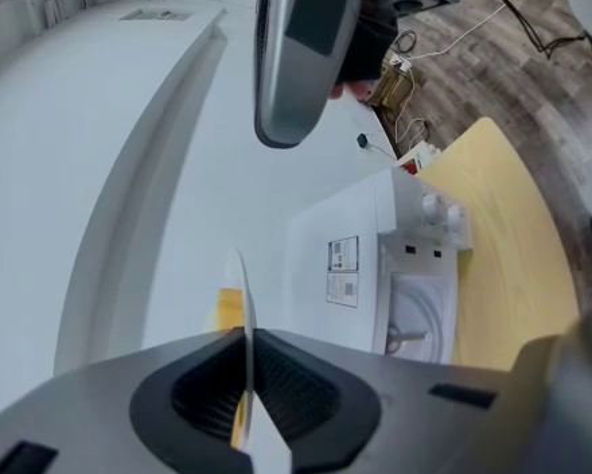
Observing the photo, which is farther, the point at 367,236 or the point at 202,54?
the point at 202,54

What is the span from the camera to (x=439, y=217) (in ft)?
0.86

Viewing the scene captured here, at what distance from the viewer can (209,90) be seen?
89.4 centimetres

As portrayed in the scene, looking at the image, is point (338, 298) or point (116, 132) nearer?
point (338, 298)

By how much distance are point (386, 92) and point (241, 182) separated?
148.6 cm

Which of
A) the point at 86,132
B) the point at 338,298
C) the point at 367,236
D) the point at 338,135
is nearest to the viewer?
the point at 367,236

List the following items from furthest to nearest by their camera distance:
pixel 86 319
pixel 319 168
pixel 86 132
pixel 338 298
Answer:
pixel 319 168, pixel 86 132, pixel 86 319, pixel 338 298

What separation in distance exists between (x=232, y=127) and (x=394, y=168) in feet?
2.80

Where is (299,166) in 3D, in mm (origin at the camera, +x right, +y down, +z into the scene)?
(22, -326, 916)

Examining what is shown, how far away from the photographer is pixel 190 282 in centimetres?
54.8

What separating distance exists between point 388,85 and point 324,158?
40.45 inches

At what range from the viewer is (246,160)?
0.81m

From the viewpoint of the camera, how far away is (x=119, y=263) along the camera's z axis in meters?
0.47

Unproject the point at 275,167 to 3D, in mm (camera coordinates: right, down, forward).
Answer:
(-84, -303, 853)

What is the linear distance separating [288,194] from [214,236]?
35.3 cm

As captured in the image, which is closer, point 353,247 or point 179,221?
point 353,247

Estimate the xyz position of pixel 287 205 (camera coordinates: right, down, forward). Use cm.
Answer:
(-3.3, -12.6, 80.2)

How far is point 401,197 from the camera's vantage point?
0.24 metres

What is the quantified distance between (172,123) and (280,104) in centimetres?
96.6

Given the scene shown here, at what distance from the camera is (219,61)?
1.06 metres

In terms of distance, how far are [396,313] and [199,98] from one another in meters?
1.20

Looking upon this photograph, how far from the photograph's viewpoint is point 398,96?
137.8cm

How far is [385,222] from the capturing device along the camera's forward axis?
0.813 ft
